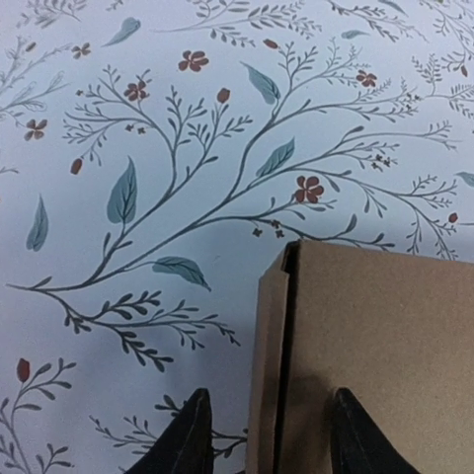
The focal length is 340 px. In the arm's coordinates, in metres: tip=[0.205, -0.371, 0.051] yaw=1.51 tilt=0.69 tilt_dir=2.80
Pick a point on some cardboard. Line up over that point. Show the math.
Cardboard: at (453, 351)
Going straight down, the gripper lands at: (272, 406)
Gap right in the image ≈ 0.068 m
Gap up in the image ≈ 0.012 m
Image right, in the arm's axes = (cos(yaw), sin(yaw)) = (cos(1.51), sin(1.51)) = (0.061, 0.998)
Image up, in the arm's axes = (-sin(yaw), cos(yaw)) = (-0.998, 0.061)
Move = gap right · image right + gap up · image up = 0.068 · (0.061, 0.998) + 0.012 · (-0.998, 0.061) = (-0.008, 0.069) m
New position = tip + move = (0.205, -0.371) + (-0.008, 0.069) = (0.197, -0.302) m
Distance to move = √((-0.008)² + 0.069²) = 0.069 m
Lined up already (within 0.02 m)? 0.069 ≥ 0.02, so no
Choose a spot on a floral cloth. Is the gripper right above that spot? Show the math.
Floral cloth: at (150, 143)
Going straight down, the gripper lands at: (272, 406)
Gap right in the image ≈ -0.051 m
Gap up in the image ≈ 0.106 m
Image right, in the arm's axes = (cos(yaw), sin(yaw)) = (cos(1.51), sin(1.51)) = (0.061, 0.998)
Image up, in the arm's axes = (-sin(yaw), cos(yaw)) = (-0.998, 0.061)
Move = gap right · image right + gap up · image up = -0.051 · (0.061, 0.998) + 0.106 · (-0.998, 0.061) = (-0.109, -0.044) m
New position = tip + move = (0.205, -0.371) + (-0.109, -0.044) = (0.096, -0.415) m
Distance to move = √((-0.109)² + (-0.044)²) = 0.118 m
Lined up (within 0.02 m)? 0.118 ≥ 0.02, so no
